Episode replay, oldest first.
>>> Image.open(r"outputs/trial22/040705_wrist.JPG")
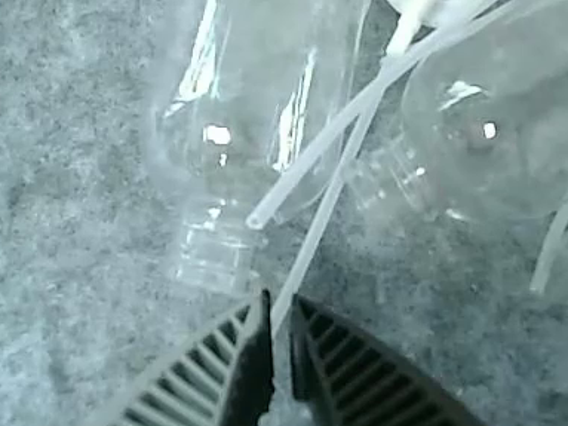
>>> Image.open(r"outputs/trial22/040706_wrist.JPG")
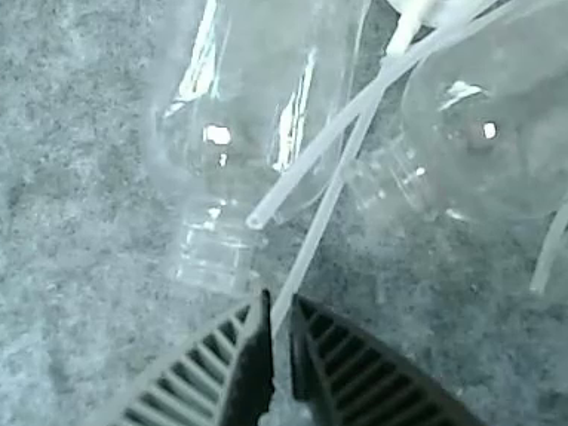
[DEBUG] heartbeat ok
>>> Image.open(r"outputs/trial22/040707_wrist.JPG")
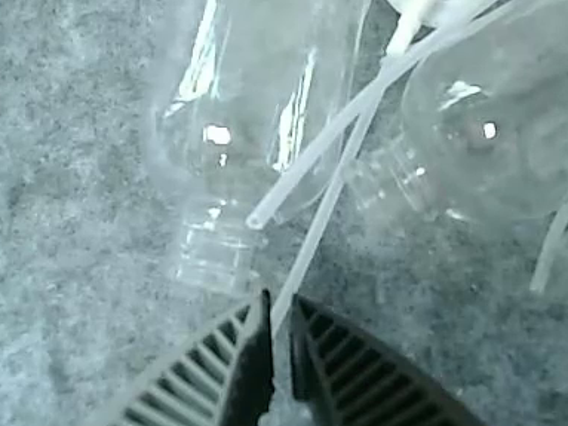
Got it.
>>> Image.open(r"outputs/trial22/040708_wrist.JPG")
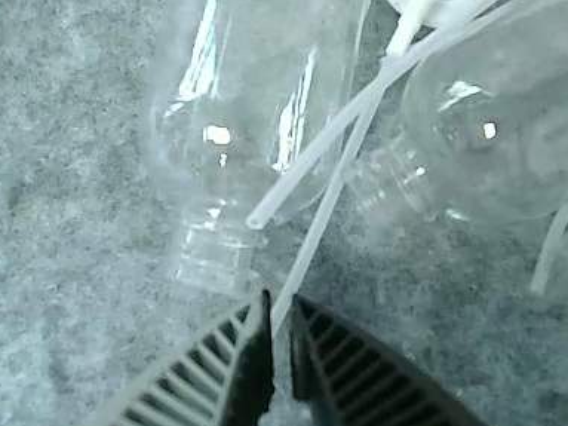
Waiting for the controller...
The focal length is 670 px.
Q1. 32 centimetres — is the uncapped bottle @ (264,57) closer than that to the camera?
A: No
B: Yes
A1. B

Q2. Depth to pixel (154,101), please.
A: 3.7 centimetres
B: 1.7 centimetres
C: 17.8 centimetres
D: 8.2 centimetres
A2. C

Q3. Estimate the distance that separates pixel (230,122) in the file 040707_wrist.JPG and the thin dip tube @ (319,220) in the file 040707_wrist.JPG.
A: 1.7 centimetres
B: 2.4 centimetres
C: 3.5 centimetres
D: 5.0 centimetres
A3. C

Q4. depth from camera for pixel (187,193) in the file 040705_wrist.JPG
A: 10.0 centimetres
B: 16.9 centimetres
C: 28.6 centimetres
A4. B

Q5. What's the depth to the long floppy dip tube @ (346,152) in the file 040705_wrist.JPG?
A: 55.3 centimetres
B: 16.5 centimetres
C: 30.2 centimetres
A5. B

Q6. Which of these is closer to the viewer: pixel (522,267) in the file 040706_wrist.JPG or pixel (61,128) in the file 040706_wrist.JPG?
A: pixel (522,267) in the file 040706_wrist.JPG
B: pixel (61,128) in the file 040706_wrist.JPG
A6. A

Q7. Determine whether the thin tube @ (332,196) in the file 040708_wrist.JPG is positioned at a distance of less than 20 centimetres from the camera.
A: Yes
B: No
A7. A

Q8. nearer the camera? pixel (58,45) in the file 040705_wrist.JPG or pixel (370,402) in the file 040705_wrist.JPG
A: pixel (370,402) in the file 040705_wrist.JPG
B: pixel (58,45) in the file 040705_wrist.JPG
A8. A

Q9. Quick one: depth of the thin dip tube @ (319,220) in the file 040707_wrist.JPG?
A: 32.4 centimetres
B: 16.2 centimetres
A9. B

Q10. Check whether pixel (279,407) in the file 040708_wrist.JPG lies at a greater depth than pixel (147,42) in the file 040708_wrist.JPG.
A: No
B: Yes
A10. A

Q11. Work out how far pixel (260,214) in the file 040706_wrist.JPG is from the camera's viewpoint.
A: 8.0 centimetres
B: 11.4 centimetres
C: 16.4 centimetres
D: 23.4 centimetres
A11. C

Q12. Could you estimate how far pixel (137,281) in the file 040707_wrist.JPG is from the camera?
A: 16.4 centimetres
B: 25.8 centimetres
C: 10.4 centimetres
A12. A

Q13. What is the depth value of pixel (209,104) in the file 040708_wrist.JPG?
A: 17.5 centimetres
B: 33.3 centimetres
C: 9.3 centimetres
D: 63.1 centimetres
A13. A

